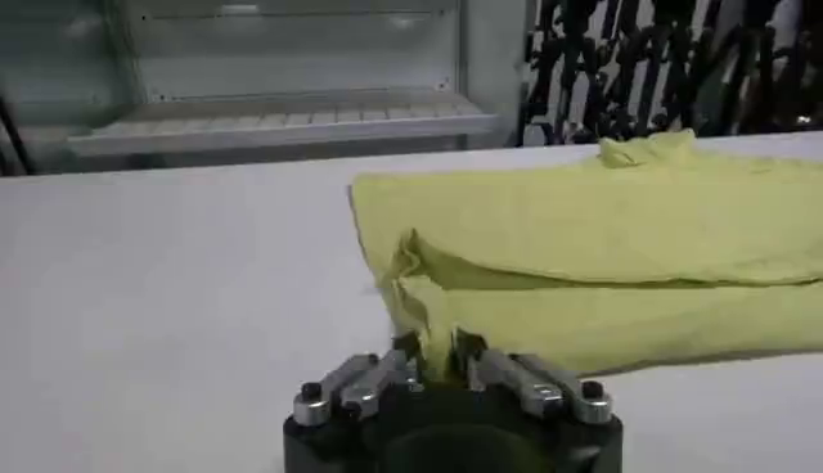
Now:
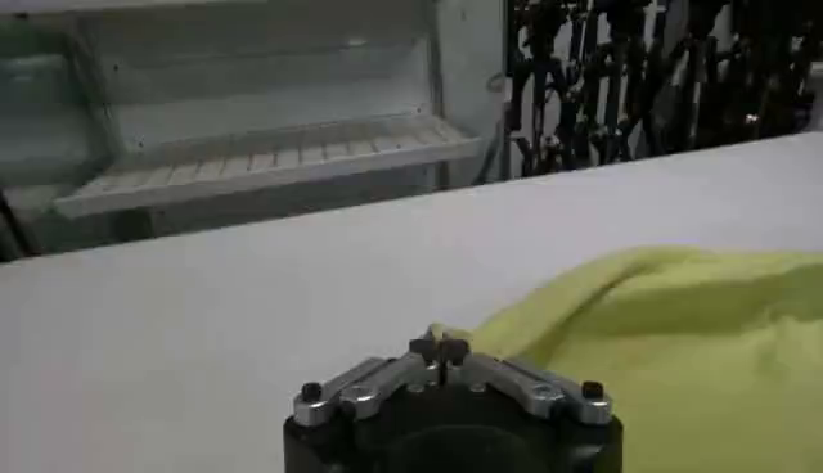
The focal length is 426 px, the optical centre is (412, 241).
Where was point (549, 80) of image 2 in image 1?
[580, 61]
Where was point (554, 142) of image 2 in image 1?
[579, 127]
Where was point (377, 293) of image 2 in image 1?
[328, 237]
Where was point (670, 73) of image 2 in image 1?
[719, 68]
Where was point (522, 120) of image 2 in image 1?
[549, 103]
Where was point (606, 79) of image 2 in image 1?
[643, 64]
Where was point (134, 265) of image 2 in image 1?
[103, 192]
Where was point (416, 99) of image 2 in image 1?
[439, 74]
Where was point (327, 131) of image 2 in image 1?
[345, 99]
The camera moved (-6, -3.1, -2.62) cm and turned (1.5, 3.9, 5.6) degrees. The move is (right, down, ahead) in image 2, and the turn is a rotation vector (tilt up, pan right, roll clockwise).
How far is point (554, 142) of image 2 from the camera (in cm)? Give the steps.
In image 1: (579, 127)
Lens distortion: small
Corrected for the turn = (579, 127) rotated by (-1.5, -3.9, -5.6) degrees = (534, 127)
Shift in x = 534 - 554 = -20 px
Pixels from centre = 534 - 412 = 122 px
Depth = (focal length * move right - pixels from centre * move ahead) / shift = (426 * (-6) - 122 * (-2.62)) / (-20) = (-2556 - (-319.64)) / (-20) = -2236.36 / (-20) = 111.8 cm
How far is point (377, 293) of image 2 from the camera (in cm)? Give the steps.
In image 1: (328, 237)
Lens distortion: small
Corrected for the turn = (328, 237) rotated by (-1.5, -3.9, -5.6) degrees = (298, 258)
Shift in x = 298 - 377 = -79 px
Pixels from centre = 298 - 412 = -114 px
Depth = (focal length * move right - pixels from centre * move ahead) / shift = (426 * (-6) - (-114) * (-2.62)) / (-79) = (-2556 - 298.68) / (-79) = -2854.68 / (-79) = 36.1 cm
